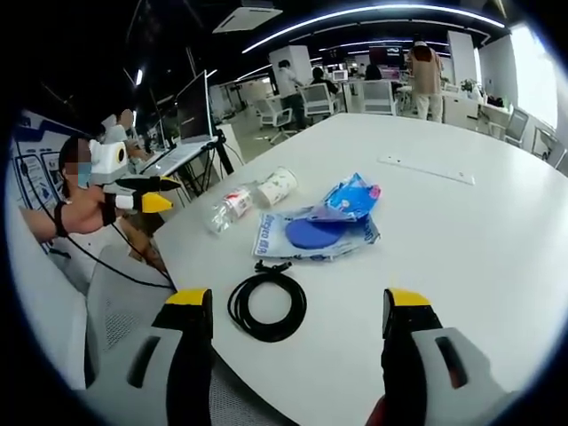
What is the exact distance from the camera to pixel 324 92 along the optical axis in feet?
8.09

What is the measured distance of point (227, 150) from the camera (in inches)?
78.30

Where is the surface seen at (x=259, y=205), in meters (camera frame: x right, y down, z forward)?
(-0.079, -0.006, 0.443)

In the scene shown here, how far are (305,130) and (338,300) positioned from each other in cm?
81.6

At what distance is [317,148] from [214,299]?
0.57m

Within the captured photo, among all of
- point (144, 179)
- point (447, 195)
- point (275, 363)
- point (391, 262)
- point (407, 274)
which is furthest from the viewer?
point (447, 195)

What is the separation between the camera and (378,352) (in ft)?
0.49

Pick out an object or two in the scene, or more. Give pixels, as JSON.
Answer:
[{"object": "white table", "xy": [461, 266]}, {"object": "cable", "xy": [267, 306]}]

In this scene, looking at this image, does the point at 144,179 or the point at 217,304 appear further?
the point at 144,179

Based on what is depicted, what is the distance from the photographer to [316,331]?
7.71 inches

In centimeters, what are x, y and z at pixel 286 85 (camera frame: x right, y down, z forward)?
(-12.5, -240.0, 311.7)

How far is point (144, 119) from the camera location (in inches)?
119.65

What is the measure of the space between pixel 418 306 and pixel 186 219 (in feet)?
1.82

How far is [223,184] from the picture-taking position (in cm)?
59.9

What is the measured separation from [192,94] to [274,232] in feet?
1.95

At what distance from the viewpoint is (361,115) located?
0.93 metres

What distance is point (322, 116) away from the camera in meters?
2.95

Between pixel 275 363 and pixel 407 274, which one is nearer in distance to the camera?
pixel 275 363
